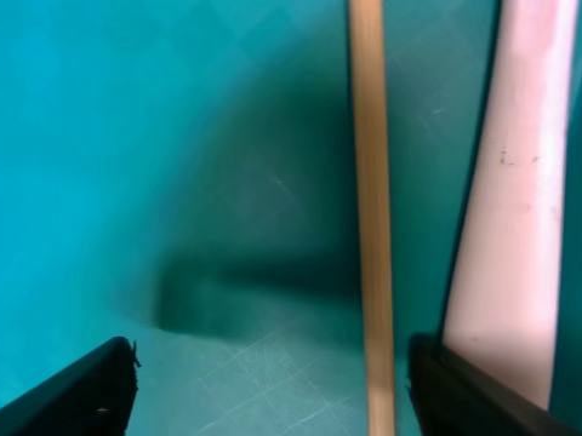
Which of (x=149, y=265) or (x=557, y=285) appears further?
(x=149, y=265)

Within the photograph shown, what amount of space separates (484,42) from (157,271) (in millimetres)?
95

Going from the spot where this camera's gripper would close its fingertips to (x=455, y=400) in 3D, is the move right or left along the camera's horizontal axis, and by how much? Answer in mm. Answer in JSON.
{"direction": "right", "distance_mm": 36}

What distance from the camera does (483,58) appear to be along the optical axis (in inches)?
3.37

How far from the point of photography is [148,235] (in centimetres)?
10.3

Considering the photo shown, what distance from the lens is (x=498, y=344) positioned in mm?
84

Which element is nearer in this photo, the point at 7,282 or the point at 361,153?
the point at 361,153

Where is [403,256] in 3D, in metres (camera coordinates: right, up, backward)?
(0.026, -0.009, -0.093)

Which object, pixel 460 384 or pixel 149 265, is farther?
pixel 149 265

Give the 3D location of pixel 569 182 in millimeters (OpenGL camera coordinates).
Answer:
(58, 7, -84)

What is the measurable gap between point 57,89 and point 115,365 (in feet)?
0.235

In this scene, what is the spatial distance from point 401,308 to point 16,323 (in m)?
0.112

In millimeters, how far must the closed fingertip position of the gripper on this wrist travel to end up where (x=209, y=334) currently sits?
21

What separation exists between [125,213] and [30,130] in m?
0.035

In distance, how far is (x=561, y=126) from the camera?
81mm

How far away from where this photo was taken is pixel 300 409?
0.106 metres

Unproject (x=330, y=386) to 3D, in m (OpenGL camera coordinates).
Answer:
(0.010, -0.044, -0.104)

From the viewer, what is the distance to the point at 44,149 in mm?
103

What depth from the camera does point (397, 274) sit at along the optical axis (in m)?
0.093

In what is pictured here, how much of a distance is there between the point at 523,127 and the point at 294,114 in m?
0.048

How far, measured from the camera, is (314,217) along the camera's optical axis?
9.6 cm

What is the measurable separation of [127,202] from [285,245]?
0.043 meters

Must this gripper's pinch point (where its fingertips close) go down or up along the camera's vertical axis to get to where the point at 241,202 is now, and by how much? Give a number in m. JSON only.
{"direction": "up", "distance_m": 0.038}

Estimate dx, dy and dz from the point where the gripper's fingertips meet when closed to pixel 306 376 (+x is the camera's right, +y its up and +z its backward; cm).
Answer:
(0.9, -0.7, -1.0)

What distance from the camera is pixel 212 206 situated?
0.326 feet
